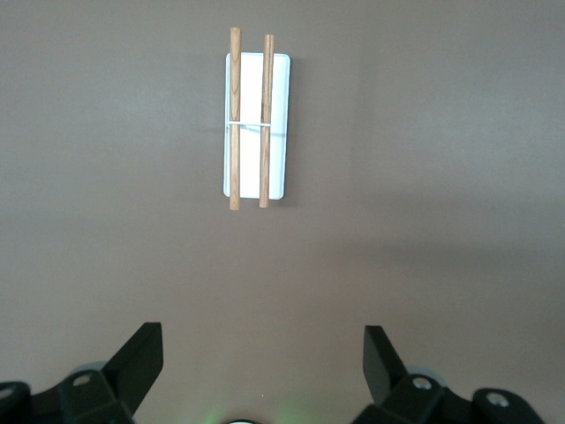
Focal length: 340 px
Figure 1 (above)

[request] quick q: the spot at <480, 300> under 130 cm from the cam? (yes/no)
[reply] Yes
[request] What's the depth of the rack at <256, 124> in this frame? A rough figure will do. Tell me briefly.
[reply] About 49 cm.
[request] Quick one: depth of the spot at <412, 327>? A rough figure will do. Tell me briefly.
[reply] It's 65 cm away.
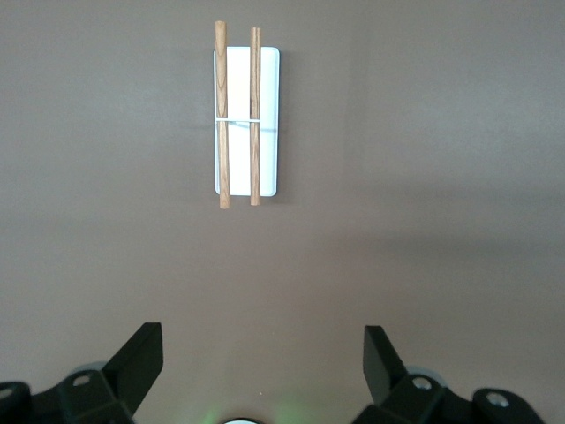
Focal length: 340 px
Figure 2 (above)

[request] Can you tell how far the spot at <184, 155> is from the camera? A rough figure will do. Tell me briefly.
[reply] About 59 cm.
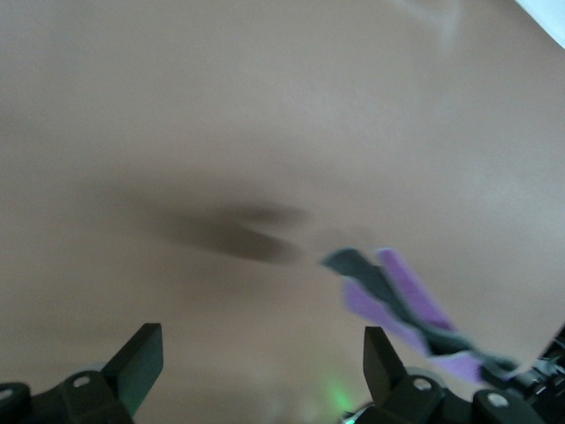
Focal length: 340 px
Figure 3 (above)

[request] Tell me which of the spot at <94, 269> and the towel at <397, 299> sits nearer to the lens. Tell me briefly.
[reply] I'd say the towel at <397, 299>.
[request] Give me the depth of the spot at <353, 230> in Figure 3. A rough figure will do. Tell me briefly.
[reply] The camera is 67 cm from the spot at <353, 230> in Figure 3.
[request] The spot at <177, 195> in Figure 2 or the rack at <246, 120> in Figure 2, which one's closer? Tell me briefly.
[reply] The rack at <246, 120> in Figure 2 is nearer.
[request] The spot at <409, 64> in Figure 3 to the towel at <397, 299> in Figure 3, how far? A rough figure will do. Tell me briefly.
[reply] It's about 39 cm.
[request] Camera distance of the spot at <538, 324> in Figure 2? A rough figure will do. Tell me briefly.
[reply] I'd estimate 63 cm.
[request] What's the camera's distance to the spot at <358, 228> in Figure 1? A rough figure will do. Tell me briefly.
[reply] Its depth is about 61 cm.
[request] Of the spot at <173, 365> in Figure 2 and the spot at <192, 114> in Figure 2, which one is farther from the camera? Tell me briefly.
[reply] The spot at <173, 365> in Figure 2 is deeper.
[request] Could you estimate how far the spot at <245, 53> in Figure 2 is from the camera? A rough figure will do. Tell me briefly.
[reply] 55 cm.
